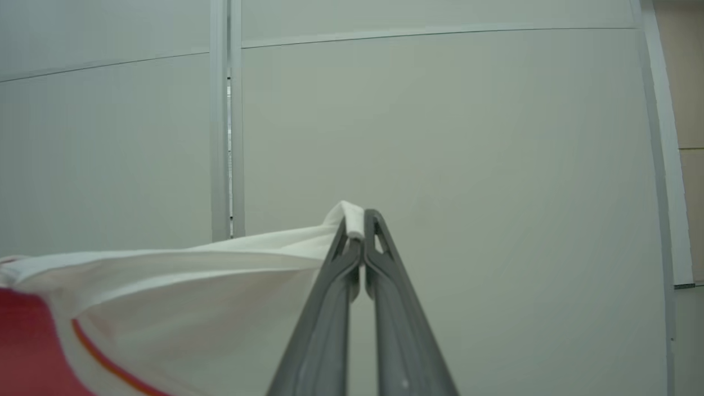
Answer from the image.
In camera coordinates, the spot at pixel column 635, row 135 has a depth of 0.532m.
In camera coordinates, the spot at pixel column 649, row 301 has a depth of 0.516m.
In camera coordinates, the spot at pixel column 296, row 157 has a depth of 0.602m.
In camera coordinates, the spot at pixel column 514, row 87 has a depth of 0.559m.
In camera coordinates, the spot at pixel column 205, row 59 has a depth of 0.622m.
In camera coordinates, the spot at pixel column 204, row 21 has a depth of 0.627m.
